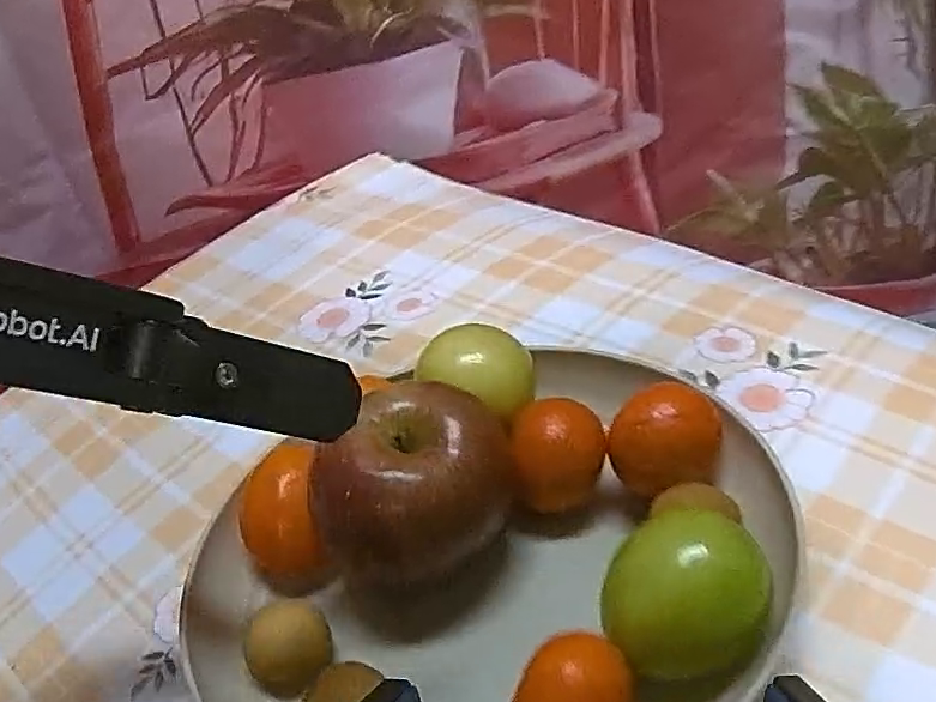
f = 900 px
To pick up the red apple at <416, 488>, how wide is it across, in inches?
2.3

depth from camera for the red apple at <416, 488>
Measure in inches.
9.9

If I'm looking through this camera, how far away is the plate, in inches?
10.8

I want to know how far the plate at <463, 640> is from the red apple at <416, 488>. Measure in inches.
2.1

